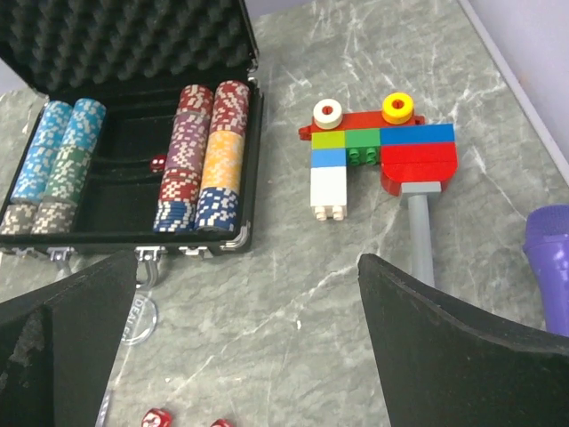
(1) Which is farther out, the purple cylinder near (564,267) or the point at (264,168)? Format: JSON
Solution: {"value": "point at (264,168)"}
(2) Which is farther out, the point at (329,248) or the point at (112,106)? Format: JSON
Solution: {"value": "point at (112,106)"}
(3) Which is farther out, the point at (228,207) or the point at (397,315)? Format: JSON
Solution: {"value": "point at (228,207)"}
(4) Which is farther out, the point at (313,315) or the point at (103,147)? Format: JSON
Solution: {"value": "point at (103,147)"}
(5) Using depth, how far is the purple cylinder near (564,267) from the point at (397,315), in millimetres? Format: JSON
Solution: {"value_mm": 258}
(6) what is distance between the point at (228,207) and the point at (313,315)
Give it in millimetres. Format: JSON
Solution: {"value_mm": 126}
